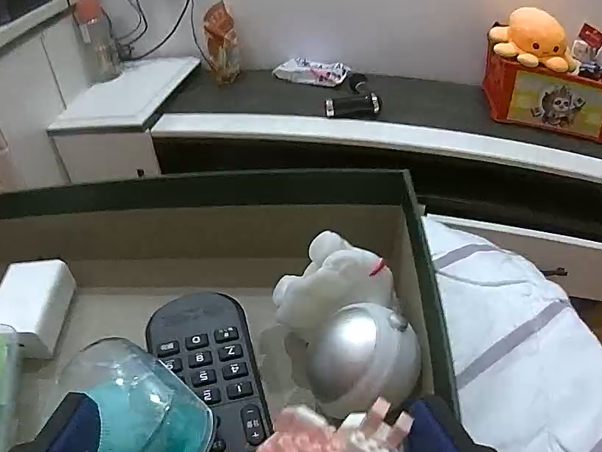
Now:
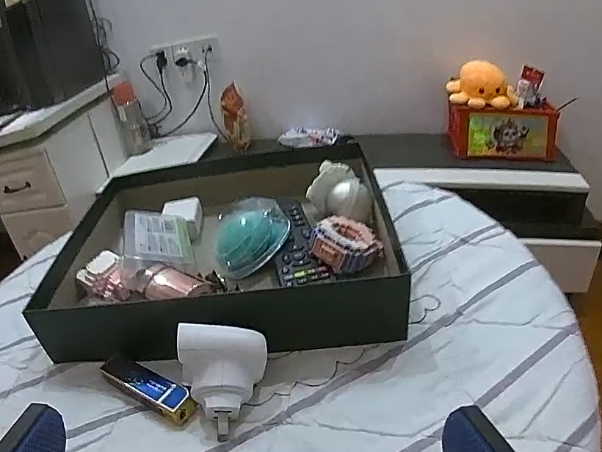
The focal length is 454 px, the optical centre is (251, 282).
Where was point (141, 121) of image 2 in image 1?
[109, 42]
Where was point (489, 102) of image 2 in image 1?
[543, 62]
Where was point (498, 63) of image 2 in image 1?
[557, 15]
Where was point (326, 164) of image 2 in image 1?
[326, 247]
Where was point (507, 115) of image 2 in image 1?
[562, 80]
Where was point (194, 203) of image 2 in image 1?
[56, 275]
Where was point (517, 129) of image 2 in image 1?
[571, 100]
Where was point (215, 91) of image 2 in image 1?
[199, 9]
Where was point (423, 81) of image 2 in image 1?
[463, 22]
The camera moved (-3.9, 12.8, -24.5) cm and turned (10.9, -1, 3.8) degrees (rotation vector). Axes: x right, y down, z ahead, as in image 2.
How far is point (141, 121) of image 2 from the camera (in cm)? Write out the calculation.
Match in image 1: (109, 42)
Lens distortion: too large to triangulate
Estimated depth: about 149.1 cm
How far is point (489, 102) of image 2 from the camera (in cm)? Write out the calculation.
Match in image 1: (543, 62)
Lens distortion: too large to triangulate
Estimated depth: about 106.5 cm
